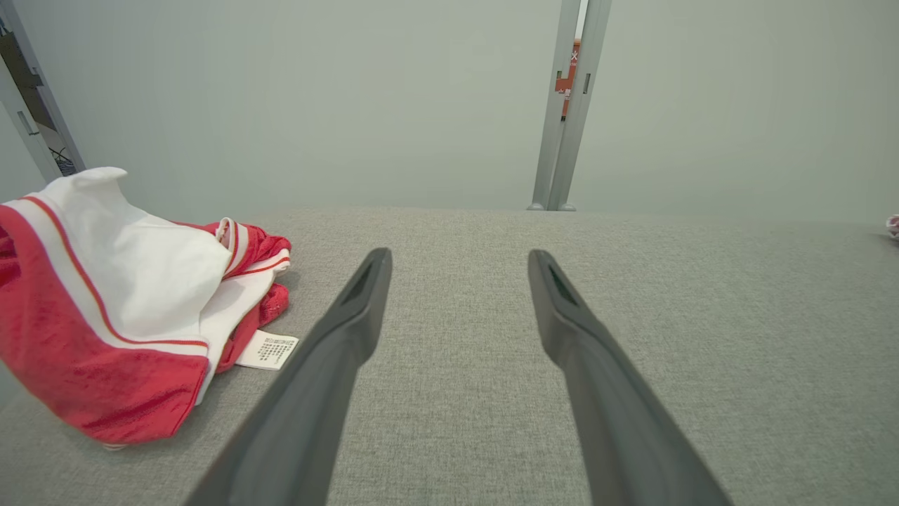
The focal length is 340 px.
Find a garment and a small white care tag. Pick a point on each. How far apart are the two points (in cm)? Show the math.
Garment: at (132, 289), depth ≈ 19.9 cm
Small white care tag: at (267, 352), depth ≈ 22.9 cm
Offset in the image plane ≈ 8.3 cm
Depth offset = 22.9 − 19.9 = 3.0 cm
Total distance = √(offset in the image plane² + depth offset²) = √(8.3² + 3.0²) = 8.8 cm
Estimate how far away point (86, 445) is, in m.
0.178
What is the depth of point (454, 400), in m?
0.203
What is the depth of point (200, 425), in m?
0.189
